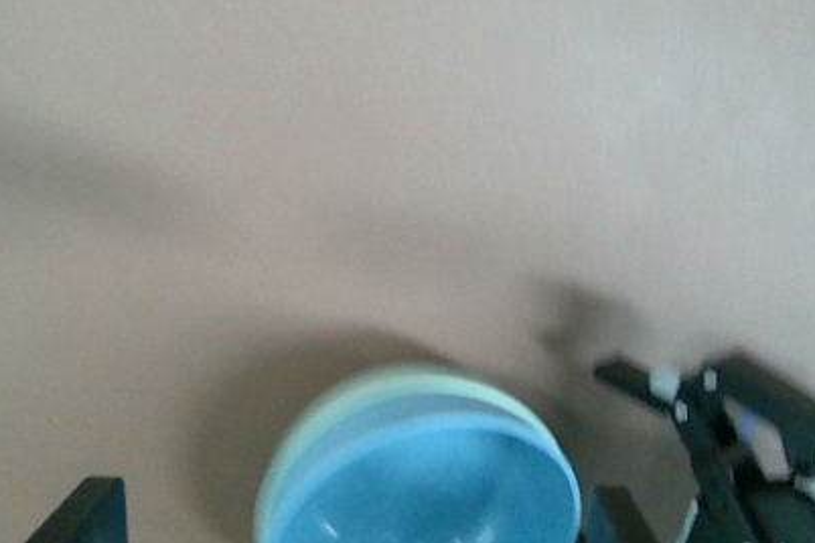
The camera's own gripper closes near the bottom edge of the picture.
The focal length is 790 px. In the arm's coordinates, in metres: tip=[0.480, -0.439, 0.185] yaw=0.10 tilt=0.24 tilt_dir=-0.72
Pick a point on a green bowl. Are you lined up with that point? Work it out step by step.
Green bowl: at (294, 454)
Where the gripper would land: (311, 261)
Offset right in the image: about -0.012 m
Offset up in the image: about -0.064 m
Image right, in the arm's axes = (cos(yaw), sin(yaw)) = (cos(0.10), sin(0.10)) = (0.995, 0.100)
Image up, in the arm's axes = (-sin(yaw), cos(yaw)) = (-0.100, 0.995)
Move = offset right * image right + offset up * image up = -0.012 * (0.995, 0.100) + (-0.064) * (-0.100, 0.995) = (-0.006, -0.065) m
Goal = tip + move = (0.480, -0.439) + (-0.006, -0.065) = (0.474, -0.504) m
Distance to move = sqrt((-0.006)^2 + (-0.065)^2) = 0.065 m
Lined up (within 0.02 m)? 0.065 >= 0.02, so no
